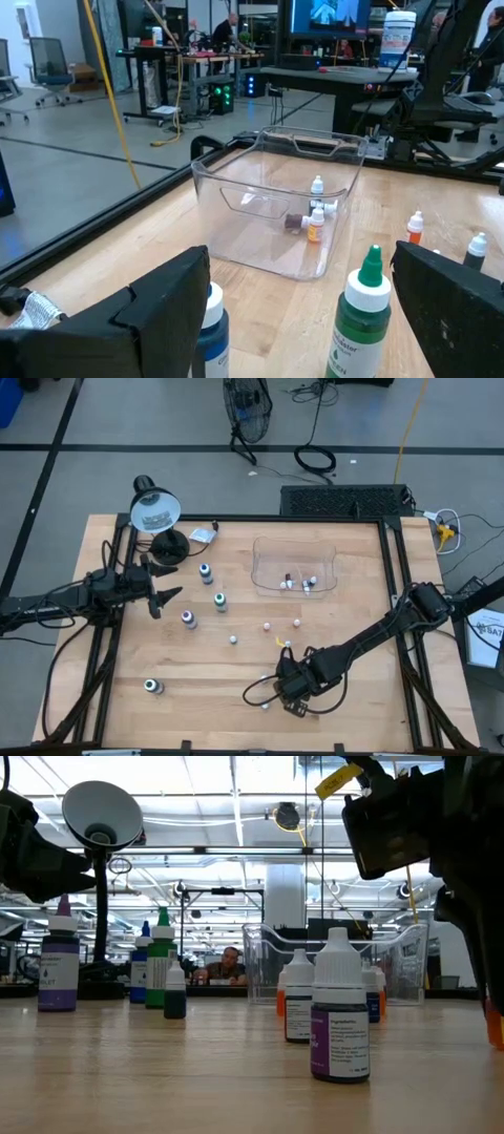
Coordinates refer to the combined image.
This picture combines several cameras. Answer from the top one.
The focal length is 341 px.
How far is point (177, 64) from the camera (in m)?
3.505
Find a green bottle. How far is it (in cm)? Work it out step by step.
Pixel: (361, 314)
Endpoints: (336, 308), (389, 318)
Span in pixels = √((389 - 336)² + (318 - 308)²) = 54 px
Physical span ≈ 3.3 cm
Depth = focal length · physical span / span in pixels = 341 · 3.3 / 54 = 20.8 cm
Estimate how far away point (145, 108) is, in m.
3.518
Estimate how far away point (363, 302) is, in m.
0.209
